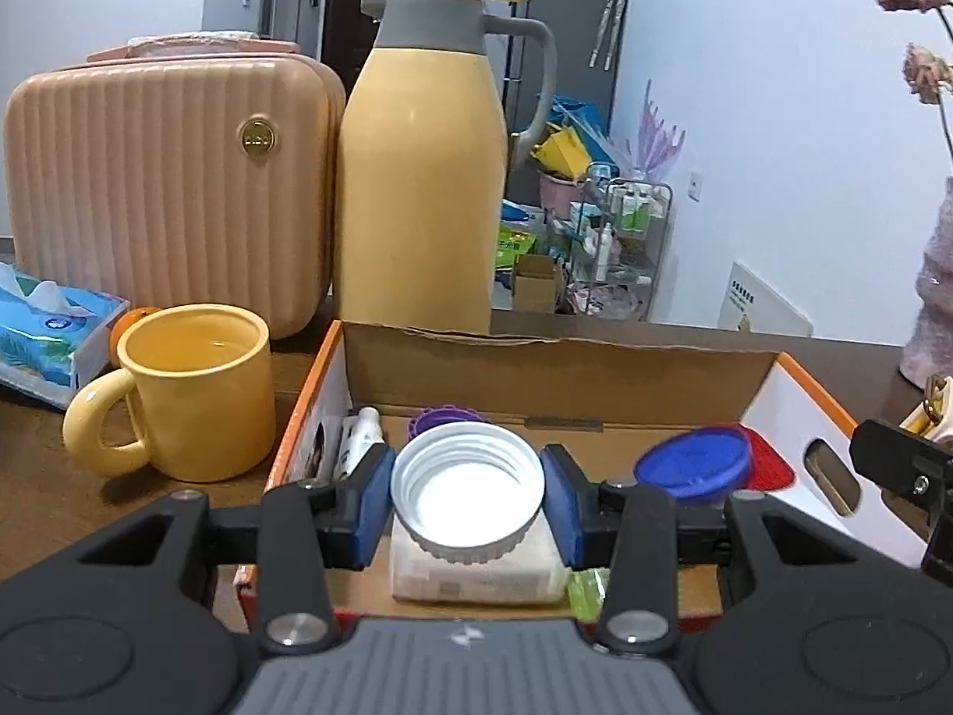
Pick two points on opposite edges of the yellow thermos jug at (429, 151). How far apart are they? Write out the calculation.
True span: about 13.2 cm
Edges: (339, 136), (507, 165)
Span in pixels = sqrt((507 - 339)^2 + (165 - 136)^2) = 170 px
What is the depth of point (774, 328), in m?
1.231
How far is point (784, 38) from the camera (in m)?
1.196
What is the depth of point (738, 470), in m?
0.264
